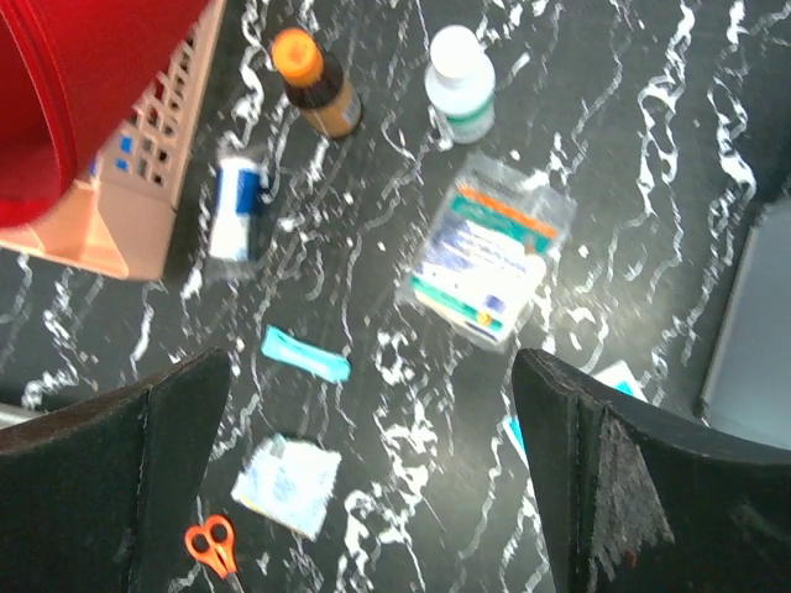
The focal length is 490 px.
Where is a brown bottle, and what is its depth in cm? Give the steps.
Position in the image: (319, 89)
Opposite edges: (288, 98), (341, 68)
Apparent span = √((341 − 288)² + (98 − 68)²) = 61 px
Real span ≈ 4.3 cm
Distance = focal length × real span / apparent span = 490 × 4.3 / 61 = 34.5 cm
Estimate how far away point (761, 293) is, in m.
0.310
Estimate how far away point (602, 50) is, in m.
0.367
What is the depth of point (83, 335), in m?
0.440
